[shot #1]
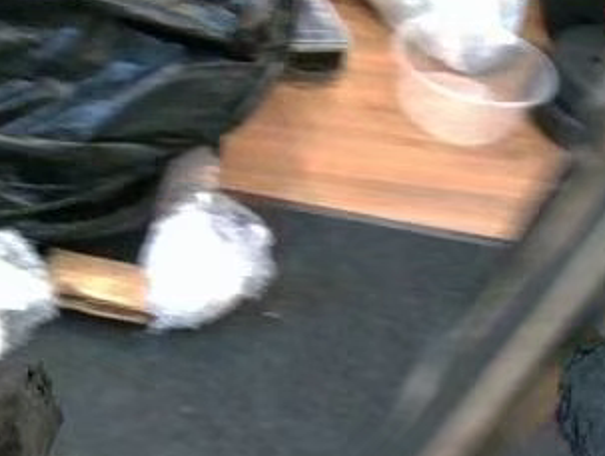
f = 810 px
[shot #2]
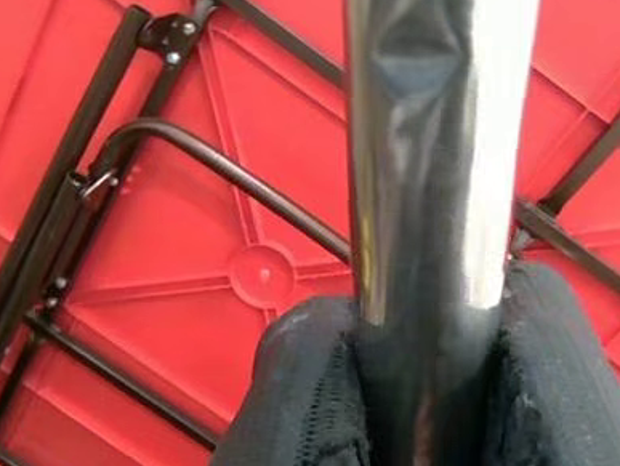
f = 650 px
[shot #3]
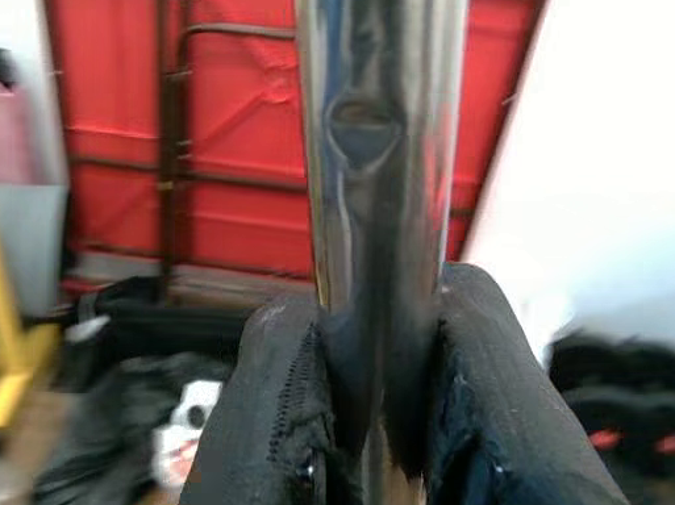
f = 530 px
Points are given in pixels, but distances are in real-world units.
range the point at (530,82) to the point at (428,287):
111.8 centimetres
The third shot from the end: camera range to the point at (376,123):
86.2 centimetres
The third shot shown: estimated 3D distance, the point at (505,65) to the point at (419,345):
102.8 centimetres
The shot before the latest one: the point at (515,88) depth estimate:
6.6 centimetres
